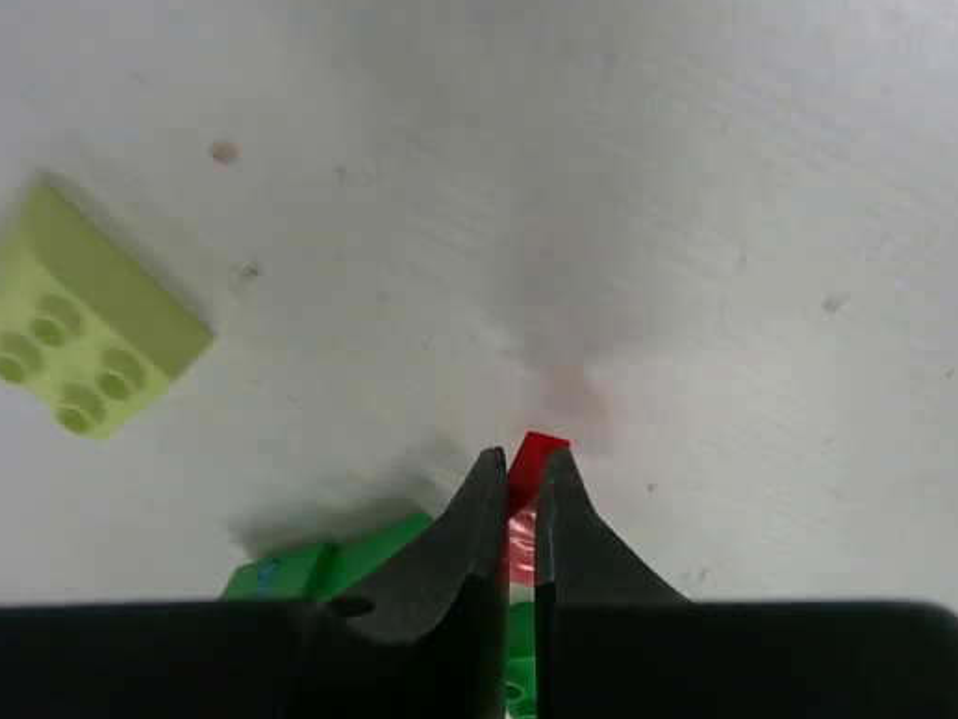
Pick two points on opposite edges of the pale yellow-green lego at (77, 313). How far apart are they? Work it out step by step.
Actual span ≈ 3.7 cm
Edge pixels: (15, 384), (130, 254)
Apparent span = √((130 − 15)² + (384 − 254)²) = 174 px
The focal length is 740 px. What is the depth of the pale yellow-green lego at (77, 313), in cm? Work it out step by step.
Distance = focal length × actual span / apparent span = 740 × 3.7 / 174 = 15.7 cm
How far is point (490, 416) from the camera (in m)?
0.178
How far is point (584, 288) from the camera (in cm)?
15.6
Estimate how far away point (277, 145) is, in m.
0.145
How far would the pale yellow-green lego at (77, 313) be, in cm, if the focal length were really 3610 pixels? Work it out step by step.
Distance = focal length × actual span / apparent span = 3610 × 3.7 / 174 = 76.8 cm
